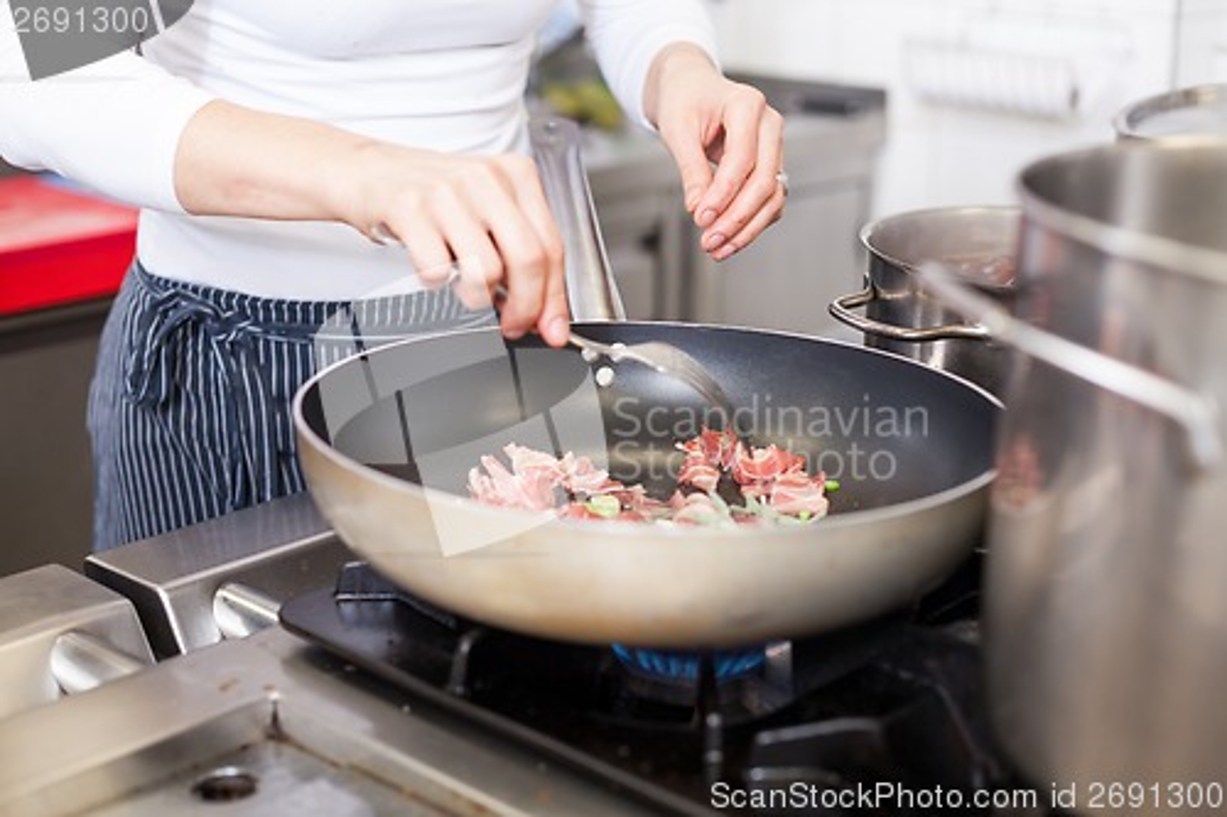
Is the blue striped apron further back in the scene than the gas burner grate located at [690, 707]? yes
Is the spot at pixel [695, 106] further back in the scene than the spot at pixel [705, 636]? yes
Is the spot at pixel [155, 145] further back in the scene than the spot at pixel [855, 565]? yes
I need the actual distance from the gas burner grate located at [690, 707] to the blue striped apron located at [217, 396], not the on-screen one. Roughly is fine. 0.6 meters
